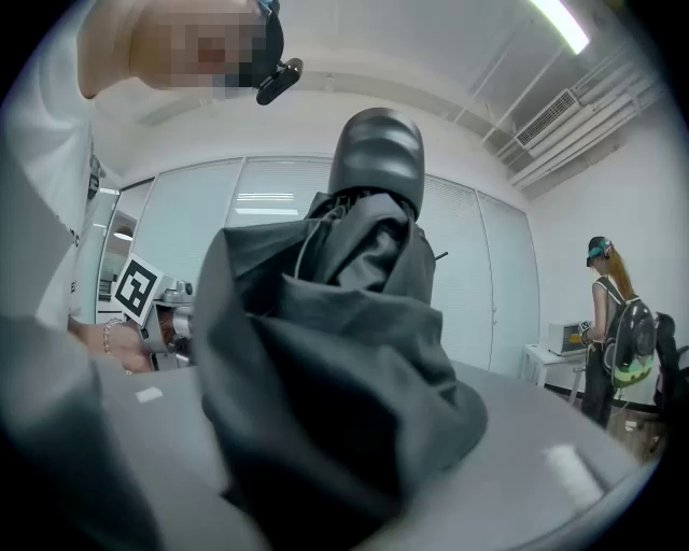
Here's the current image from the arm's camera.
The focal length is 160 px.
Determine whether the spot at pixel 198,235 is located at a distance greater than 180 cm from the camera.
no
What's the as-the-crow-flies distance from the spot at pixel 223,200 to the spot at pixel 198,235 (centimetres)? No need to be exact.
roughly 35 cm
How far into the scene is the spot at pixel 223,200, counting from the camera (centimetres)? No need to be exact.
Approximately 110 cm.
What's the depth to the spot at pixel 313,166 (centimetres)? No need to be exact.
It's roughly 126 cm from the lens.
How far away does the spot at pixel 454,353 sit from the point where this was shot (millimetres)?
1092 mm.
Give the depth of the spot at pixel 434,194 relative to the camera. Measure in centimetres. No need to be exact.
The spot at pixel 434,194 sits about 136 cm away.
